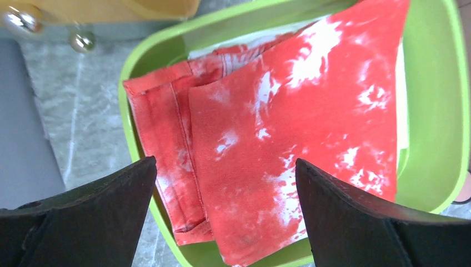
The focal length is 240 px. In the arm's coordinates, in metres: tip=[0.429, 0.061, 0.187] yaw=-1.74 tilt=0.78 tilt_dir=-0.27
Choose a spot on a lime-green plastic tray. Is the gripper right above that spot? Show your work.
Lime-green plastic tray: pixel (434, 159)
Spot straight below the gripper: (220, 144)
Offset right in the image ~ 0.275 m
Offset up in the image ~ -0.028 m
Image right, in the arm's axes = (cos(yaw), sin(yaw)) = (cos(-1.74), sin(-1.74)) = (-0.168, -0.986)
Image up, in the arm's axes = (-sin(yaw), cos(yaw)) = (0.986, -0.168)
Move = offset right * image right + offset up * image up = 0.275 * (-0.168, -0.986) + (-0.028) * (0.986, -0.168) = (-0.074, -0.266) m
Target = tip + move = (0.429, 0.061) + (-0.074, -0.266) = (0.355, -0.205) m
Length of the move = sqrt((-0.074)**2 + (-0.266)**2) = 0.276 m
Lined up (within 0.02 m)? 0.276 >= 0.02, so no
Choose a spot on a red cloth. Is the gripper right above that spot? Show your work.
Red cloth: pixel (241, 110)
Spot straight below the gripper: (220, 144)
Offset right in the image ~ 0.019 m
Offset up in the image ~ 0.032 m
Image right, in the arm's axes = (cos(yaw), sin(yaw)) = (cos(-1.74), sin(-1.74)) = (-0.168, -0.986)
Image up, in the arm's axes = (-sin(yaw), cos(yaw)) = (0.986, -0.168)
Move = offset right * image right + offset up * image up = 0.019 * (-0.168, -0.986) + 0.032 * (0.986, -0.168) = (0.028, -0.024) m
Target = tip + move = (0.429, 0.061) + (0.028, -0.024) = (0.457, 0.037) m
Length of the move = sqrt(0.028**2 + (-0.024)**2) = 0.037 m
Lined up (within 0.02 m)? 0.037 >= 0.02, so no
